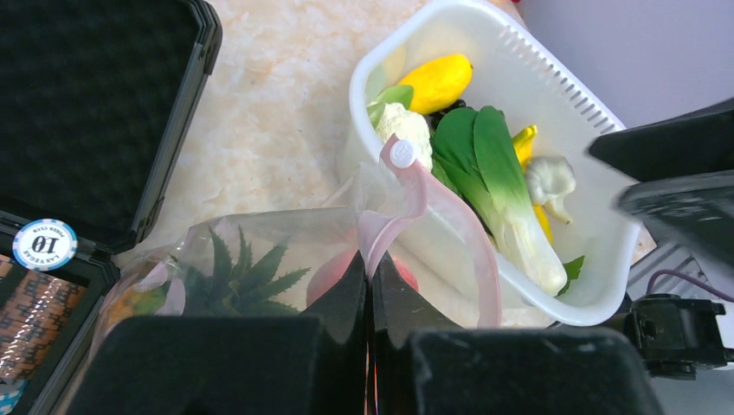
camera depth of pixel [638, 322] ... 42 centimetres
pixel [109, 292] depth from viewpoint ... 30 centimetres
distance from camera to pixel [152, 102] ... 29 centimetres
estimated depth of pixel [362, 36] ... 55 centimetres
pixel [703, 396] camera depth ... 54 centimetres
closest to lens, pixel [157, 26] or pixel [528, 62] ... pixel [157, 26]
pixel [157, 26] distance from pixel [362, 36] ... 34 centimetres
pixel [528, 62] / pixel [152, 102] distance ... 42 centimetres
